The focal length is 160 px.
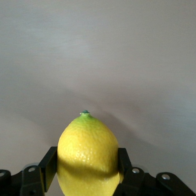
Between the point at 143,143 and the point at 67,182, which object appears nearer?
the point at 67,182

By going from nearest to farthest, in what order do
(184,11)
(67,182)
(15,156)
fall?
(67,182) → (184,11) → (15,156)

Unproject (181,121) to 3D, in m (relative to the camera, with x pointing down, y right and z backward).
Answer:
(0.030, 0.106, -0.199)

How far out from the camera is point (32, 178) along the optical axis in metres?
0.103

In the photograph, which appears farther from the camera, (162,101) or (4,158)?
(4,158)

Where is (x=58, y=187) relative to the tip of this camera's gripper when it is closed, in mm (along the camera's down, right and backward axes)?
(66, -47, -65)

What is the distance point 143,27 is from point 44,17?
4.68 inches

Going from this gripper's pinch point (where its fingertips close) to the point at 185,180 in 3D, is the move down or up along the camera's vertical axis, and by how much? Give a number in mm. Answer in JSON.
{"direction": "down", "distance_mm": 48}

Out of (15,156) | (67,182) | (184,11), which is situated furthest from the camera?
(15,156)

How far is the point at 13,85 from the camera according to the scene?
209 mm

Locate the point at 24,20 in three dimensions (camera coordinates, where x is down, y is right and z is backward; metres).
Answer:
(-0.096, -0.091, -0.194)

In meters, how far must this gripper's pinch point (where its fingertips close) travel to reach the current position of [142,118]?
0.086

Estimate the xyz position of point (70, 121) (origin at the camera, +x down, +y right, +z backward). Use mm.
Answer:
(31, -37, -210)

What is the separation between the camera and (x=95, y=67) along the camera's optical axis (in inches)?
7.73

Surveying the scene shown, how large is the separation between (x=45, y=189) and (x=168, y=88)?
6.58 inches

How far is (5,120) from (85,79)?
0.126m

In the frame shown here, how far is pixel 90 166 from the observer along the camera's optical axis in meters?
0.122

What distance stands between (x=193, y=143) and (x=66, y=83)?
7.08 inches

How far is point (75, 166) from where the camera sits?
0.406 ft

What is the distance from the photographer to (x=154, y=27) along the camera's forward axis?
0.601 feet

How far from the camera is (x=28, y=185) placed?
0.296ft

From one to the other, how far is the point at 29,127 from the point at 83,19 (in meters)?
0.157

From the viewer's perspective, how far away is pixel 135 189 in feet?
0.285

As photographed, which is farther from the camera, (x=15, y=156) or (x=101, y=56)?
(x=15, y=156)

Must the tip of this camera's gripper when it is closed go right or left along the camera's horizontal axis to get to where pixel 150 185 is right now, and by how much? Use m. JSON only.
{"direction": "right", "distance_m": 0.045}

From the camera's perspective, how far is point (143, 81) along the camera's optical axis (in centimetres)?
19.4

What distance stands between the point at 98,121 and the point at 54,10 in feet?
0.468
